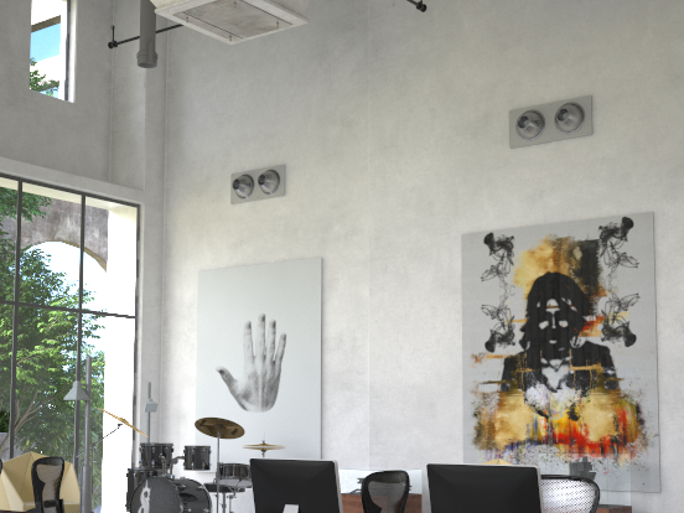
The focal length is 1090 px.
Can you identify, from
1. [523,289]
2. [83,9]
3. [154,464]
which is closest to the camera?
[523,289]

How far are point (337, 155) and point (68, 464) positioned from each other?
5.54m

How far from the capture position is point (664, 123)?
12.1m

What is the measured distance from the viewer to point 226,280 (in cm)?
1612

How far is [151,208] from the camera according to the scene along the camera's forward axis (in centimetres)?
1690

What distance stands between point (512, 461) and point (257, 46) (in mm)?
7442

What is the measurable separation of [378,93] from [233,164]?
2969mm

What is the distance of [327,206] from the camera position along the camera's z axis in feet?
50.0

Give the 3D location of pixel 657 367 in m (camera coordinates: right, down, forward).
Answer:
(3.37, 1.19, 11.77)

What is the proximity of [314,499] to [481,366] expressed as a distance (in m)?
6.43

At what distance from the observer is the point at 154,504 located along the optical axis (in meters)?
13.4

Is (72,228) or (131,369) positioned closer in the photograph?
(131,369)

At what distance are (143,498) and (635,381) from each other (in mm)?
6140

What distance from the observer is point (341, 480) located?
48131mm

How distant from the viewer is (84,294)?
36696 millimetres

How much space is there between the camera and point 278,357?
1536 cm

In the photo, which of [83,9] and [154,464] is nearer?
[154,464]

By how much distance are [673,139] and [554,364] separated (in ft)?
9.11

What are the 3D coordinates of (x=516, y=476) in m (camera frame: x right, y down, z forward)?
(0.96, 1.22, 6.01)

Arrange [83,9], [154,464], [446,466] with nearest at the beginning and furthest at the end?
[446,466] → [154,464] → [83,9]

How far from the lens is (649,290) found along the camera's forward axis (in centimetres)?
1192

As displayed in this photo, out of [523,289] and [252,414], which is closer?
[523,289]

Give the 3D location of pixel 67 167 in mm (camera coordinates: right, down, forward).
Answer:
(-4211, -1354, 16609)
